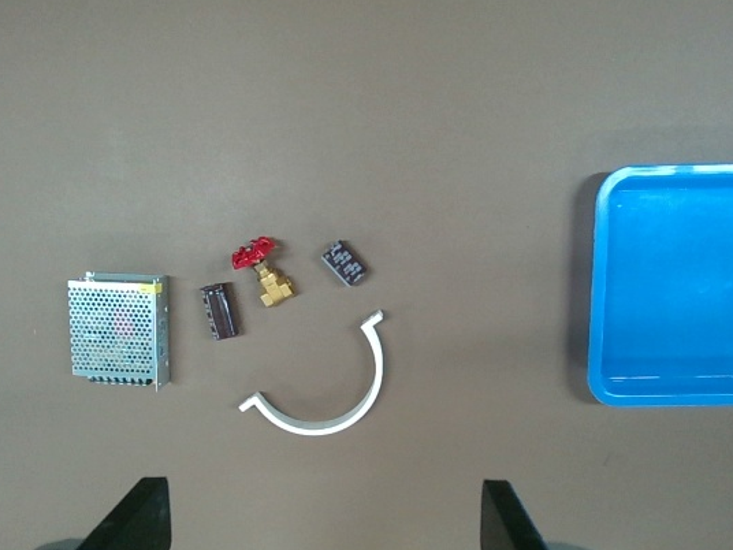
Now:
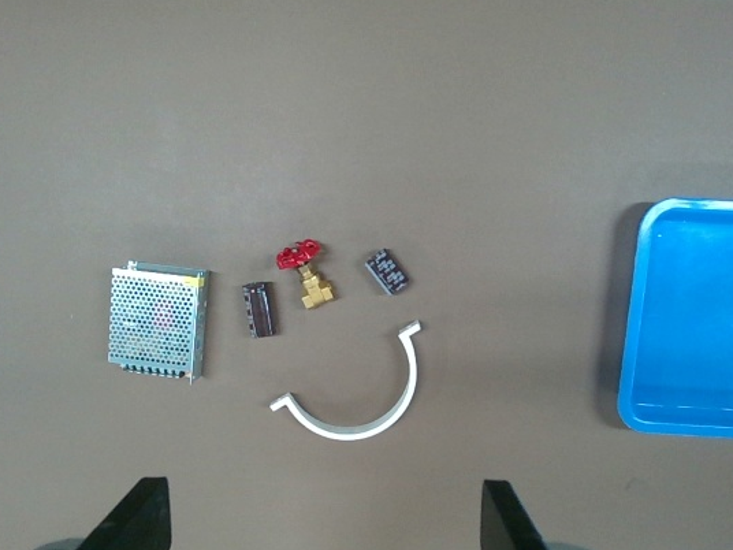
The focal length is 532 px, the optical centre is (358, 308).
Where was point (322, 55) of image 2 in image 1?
[260, 47]
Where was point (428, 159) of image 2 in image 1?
[377, 145]
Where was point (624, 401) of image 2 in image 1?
[594, 376]
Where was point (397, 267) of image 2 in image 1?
[353, 258]
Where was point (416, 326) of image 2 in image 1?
[378, 316]
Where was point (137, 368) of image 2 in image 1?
[103, 379]
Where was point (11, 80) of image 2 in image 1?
out of view
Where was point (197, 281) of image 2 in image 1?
[154, 287]
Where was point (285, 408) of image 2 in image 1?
[254, 408]
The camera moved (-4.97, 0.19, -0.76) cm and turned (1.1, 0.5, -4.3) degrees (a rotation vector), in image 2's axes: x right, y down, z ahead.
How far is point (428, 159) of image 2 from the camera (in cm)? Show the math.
Match in image 1: (377, 145)
Lens distortion: small
With the camera's turn undone = (377, 145) rotated by (-1.1, -0.5, 4.3) degrees = (384, 158)
Shift in x = 384 − 428 = -44 px
Pixels from centre = 384 − 358 = 26 px
Depth = (focal length × move right − pixels from centre × move ahead) ÷ shift = (532 × (-4.97) − 26 × (-0.76)) ÷ (-44) = (-2644.04 − (-19.76)) ÷ (-44) = -2624.28 ÷ (-44) = 59.6 cm
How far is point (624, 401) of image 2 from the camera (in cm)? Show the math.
Match in image 1: (594, 376)
Lens distortion: small
With the camera's turn undone = (594, 376) rotated by (-1.1, -0.5, 4.3) degrees = (583, 403)
Shift in x = 583 − 624 = -41 px
Pixels from centre = 583 − 358 = 225 px
Depth = (focal length × move right − pixels from centre × move ahead) ÷ shift = (532 × (-4.97) − 225 × (-0.76)) ÷ (-41) = (-2644.04 − (-171)) ÷ (-41) = -2473.04 ÷ (-41) = 60.3 cm
